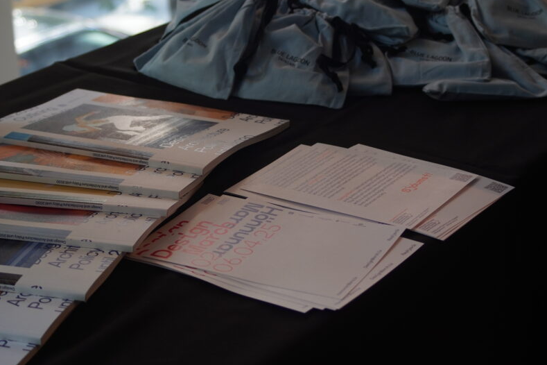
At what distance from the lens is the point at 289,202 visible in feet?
3.34

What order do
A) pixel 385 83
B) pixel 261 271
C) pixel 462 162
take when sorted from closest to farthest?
pixel 261 271 < pixel 462 162 < pixel 385 83

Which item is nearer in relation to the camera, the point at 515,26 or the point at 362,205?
the point at 362,205

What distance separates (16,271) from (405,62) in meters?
0.79

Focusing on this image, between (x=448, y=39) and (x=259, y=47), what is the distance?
0.35 meters

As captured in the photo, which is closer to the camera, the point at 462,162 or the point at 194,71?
the point at 462,162

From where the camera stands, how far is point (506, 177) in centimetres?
108

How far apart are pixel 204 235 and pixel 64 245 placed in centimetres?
16

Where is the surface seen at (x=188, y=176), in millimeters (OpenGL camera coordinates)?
(-111, 8, -1042)

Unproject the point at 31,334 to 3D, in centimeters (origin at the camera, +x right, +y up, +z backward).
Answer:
(-23, -14, -77)

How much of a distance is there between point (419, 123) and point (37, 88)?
2.24 feet

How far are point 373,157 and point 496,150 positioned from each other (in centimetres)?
19

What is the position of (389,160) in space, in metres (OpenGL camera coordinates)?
(0.16, 0.03, -1.13)

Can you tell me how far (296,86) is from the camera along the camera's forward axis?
1.35 metres

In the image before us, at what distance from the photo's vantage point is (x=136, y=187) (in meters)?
1.00

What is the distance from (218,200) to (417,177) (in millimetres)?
270

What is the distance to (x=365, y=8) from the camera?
56.2 inches

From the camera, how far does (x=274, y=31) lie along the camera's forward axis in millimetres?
1418

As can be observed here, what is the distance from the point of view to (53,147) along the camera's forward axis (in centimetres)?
111

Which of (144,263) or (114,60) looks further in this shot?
(114,60)

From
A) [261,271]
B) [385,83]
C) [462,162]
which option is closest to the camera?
[261,271]

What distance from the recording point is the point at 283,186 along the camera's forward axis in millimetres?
1052

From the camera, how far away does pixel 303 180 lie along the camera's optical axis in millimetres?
1065
